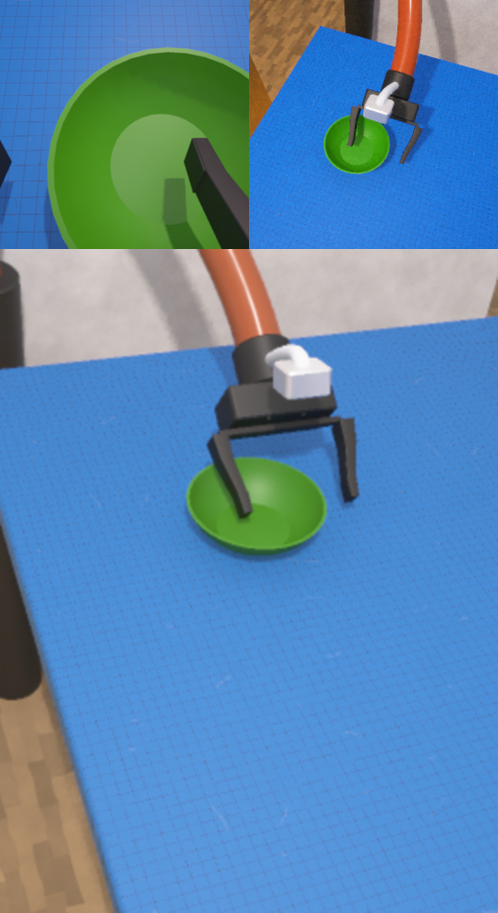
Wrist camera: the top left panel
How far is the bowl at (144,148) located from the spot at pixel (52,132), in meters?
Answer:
0.062 m
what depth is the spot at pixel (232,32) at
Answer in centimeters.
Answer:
16.7 cm
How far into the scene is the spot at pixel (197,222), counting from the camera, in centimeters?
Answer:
12.5 cm
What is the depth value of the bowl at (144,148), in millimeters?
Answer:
136 mm
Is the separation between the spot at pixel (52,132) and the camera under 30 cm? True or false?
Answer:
true
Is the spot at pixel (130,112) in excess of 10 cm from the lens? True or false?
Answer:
true
